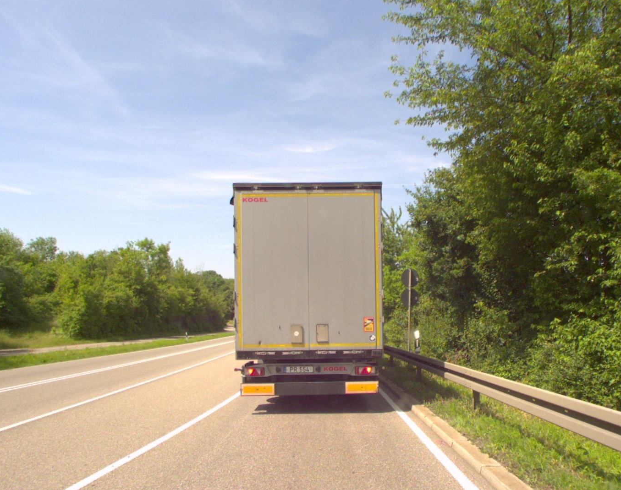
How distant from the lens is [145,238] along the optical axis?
6680 cm

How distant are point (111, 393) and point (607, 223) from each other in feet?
36.2

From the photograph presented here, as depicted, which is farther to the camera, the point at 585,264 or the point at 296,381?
the point at 585,264

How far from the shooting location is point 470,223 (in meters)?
15.0

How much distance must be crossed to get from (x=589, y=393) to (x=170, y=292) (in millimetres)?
70230

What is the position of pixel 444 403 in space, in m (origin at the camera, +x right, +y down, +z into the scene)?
(2.27, 2.64, 7.11)

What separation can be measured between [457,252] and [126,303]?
45.2m

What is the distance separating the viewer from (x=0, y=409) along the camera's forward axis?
818 cm

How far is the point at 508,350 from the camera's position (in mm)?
11491

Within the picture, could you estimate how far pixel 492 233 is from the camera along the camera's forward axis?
13.0 metres

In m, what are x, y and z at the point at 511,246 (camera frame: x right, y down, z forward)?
(4.98, 0.08, 11.05)

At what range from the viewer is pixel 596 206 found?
18.1 feet

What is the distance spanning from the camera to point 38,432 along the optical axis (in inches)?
248

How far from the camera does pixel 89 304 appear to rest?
140ft

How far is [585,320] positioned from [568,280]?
157 cm

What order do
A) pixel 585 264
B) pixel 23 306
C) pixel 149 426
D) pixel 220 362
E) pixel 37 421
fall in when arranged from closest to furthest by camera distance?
pixel 149 426, pixel 37 421, pixel 585 264, pixel 220 362, pixel 23 306

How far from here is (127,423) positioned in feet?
22.2

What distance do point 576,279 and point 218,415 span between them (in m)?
8.06

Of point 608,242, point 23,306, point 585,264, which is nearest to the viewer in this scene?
point 608,242

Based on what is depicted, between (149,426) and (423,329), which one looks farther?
(423,329)

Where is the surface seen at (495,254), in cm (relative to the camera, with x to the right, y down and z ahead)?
(507, 31, 1219)

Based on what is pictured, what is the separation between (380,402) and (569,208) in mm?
5608

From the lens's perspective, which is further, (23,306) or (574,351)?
(23,306)
